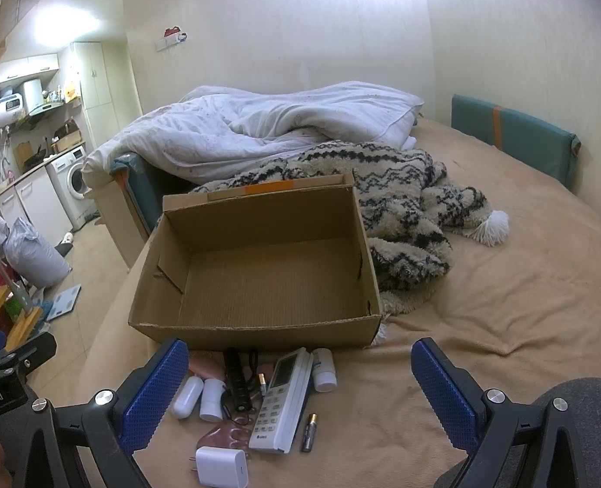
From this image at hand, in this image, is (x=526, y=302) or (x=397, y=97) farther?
(x=397, y=97)

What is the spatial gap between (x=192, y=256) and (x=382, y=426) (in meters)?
0.39

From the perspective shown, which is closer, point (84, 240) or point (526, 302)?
point (526, 302)

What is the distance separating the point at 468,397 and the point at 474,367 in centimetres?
25.6

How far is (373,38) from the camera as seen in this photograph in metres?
1.34

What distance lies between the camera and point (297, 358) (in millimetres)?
270

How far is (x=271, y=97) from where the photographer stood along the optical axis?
1306mm

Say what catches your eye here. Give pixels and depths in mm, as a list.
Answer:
- cardboard box (256, 332): 249 mm
- small battery (309, 432): 219 mm
- small white bottle (323, 370): 267 mm
- white remote control (283, 402): 225 mm
- white plug adapter (220, 468): 161 mm

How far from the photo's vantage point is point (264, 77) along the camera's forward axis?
1.49 metres

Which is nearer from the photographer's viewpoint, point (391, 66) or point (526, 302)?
point (526, 302)

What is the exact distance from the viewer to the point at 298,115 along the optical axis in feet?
2.51

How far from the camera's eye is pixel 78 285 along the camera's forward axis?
1276 mm

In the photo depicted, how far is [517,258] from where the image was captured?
37.0cm

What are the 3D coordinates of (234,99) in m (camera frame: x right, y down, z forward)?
(-0.355, -0.795, 1.281)

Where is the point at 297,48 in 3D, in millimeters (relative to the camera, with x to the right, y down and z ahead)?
(-18, -1264, 1389)

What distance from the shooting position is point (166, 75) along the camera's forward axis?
4.621 feet

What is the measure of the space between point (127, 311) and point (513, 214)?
0.85 m

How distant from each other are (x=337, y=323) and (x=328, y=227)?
191 mm
